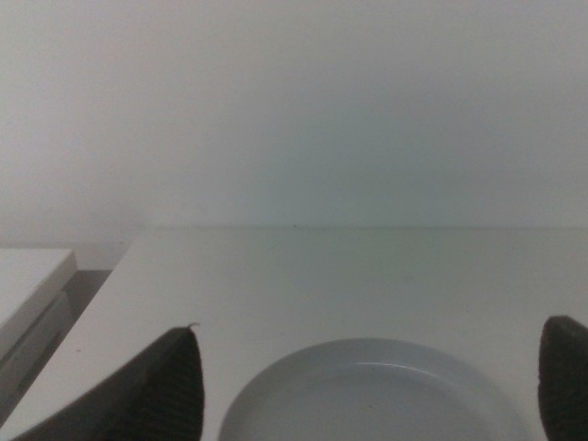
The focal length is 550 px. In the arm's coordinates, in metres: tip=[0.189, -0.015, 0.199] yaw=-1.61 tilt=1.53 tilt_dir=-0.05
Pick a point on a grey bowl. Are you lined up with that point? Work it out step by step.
Grey bowl: at (371, 392)
Going straight down, the gripper lands: below the picture
Error right in the picture ≈ 0.017 m
Error up in the picture ≈ 0.207 m
Picture right, in the arm's axes = (cos(yaw), sin(yaw)) = (cos(-1.61), sin(-1.61)) = (-0.039, -0.999)
Picture up, in the arm's axes = (-sin(yaw), cos(yaw)) = (0.999, -0.039)
Move = error right × picture right + error up × picture up = 0.017 × (-0.039, -0.999) + 0.207 × (0.999, -0.039) = (0.206, -0.025) m
Target = tip + move = (0.189, -0.015) + (0.206, -0.025) = (0.395, -0.040) m
Length of the move = √(0.206² + (-0.025)²) = 0.208 m
Lined up (within 0.02 m)? 0.208 ≥ 0.02, so no
